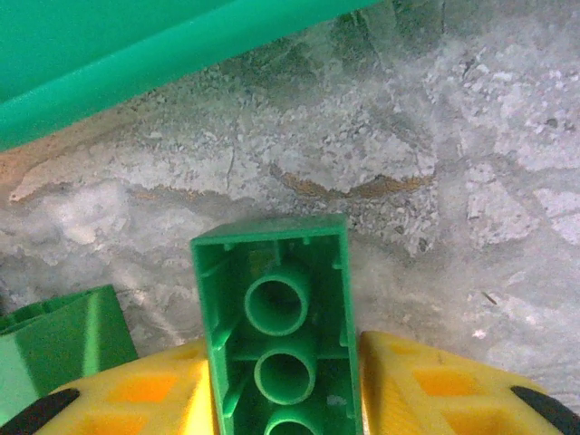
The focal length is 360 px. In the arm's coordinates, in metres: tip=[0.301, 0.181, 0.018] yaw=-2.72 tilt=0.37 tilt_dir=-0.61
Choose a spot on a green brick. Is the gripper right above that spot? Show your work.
Green brick: pixel (276, 335)
Where the gripper would land: (295, 351)
Gap right in the picture ≈ -0.002 m
Gap up in the picture ≈ 0.011 m
Picture right, in the arm's axes = (cos(yaw), sin(yaw)) = (cos(-2.72), sin(-2.72)) = (-0.912, -0.409)
Picture up, in the arm's axes = (-sin(yaw), cos(yaw)) = (0.409, -0.912)
Move = gap right × picture right + gap up × picture up = -0.002 × (-0.912, -0.409) + 0.011 × (0.409, -0.912) = (0.006, -0.009) m
Goal = tip + move = (0.301, 0.181) + (0.006, -0.009) = (0.307, 0.172) m
Length of the move = √(0.006² + (-0.009)²) = 0.011 m
Lined up (within 0.02 m)? 0.011 < 0.02, so yes
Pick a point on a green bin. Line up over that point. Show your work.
Green bin: pixel (136, 54)
Where the gripper would land: (295, 351)
Gap right in the picture ≈ -0.018 m
Gap up in the picture ≈ 0.066 m
Picture right, in the arm's axes = (cos(yaw), sin(yaw)) = (cos(-2.72), sin(-2.72)) = (-0.912, -0.409)
Picture up, in the arm's axes = (-sin(yaw), cos(yaw)) = (0.409, -0.912)
Move = gap right × picture right + gap up × picture up = -0.018 × (-0.912, -0.409) + 0.066 × (0.409, -0.912) = (0.043, -0.053) m
Goal = tip + move = (0.301, 0.181) + (0.043, -0.053) = (0.344, 0.128) m
Length of the move = √(0.043² + (-0.053)²) = 0.068 m
Lined up before moving (within 0.02 m)? 0.068 ≥ 0.02, so no
